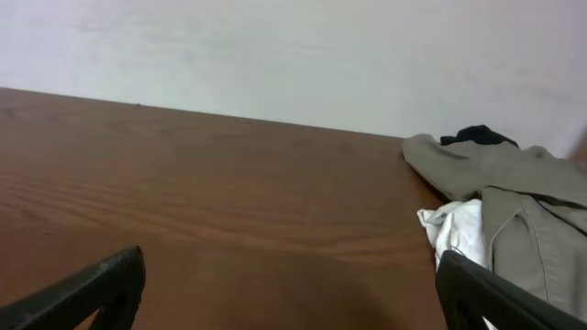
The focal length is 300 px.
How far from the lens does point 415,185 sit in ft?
1.515

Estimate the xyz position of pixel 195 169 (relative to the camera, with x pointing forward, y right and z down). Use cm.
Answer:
(43.6, -13.9, 0.8)

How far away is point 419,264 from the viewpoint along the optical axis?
32.4cm

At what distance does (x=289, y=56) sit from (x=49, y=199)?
0.421 meters

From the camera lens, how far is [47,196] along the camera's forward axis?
352 mm

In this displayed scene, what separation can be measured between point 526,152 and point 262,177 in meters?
0.487

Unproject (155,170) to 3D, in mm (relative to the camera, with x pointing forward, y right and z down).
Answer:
(423, -193, 10)

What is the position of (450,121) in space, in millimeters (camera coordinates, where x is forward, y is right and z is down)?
(589, 318, -84)

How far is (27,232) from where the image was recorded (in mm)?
304

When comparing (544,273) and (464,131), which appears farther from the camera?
(464,131)

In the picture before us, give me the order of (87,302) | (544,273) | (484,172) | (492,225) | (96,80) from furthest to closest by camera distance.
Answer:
(96,80) → (484,172) → (492,225) → (544,273) → (87,302)

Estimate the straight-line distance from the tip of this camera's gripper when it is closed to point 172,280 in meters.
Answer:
0.224

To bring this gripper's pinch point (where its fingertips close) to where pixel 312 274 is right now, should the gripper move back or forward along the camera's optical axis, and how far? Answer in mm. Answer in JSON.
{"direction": "forward", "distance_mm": 204}

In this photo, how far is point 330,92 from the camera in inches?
22.64

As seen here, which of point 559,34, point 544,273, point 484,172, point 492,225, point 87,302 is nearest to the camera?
point 87,302

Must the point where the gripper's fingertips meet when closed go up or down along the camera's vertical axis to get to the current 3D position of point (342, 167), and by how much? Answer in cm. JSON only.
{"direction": "up", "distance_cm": 2.9}

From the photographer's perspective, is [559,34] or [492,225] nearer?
[492,225]

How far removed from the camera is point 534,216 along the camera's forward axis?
0.297 metres

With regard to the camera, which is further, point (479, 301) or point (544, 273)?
point (544, 273)

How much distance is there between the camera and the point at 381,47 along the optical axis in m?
0.529

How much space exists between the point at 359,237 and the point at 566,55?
1.690 feet

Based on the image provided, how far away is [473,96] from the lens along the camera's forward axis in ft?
1.841

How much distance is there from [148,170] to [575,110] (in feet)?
2.512

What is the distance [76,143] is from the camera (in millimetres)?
462

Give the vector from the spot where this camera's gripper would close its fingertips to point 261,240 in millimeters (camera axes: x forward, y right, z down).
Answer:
(235, -32, 50)

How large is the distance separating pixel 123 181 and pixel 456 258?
1.338 feet

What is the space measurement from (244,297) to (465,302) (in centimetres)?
22.6
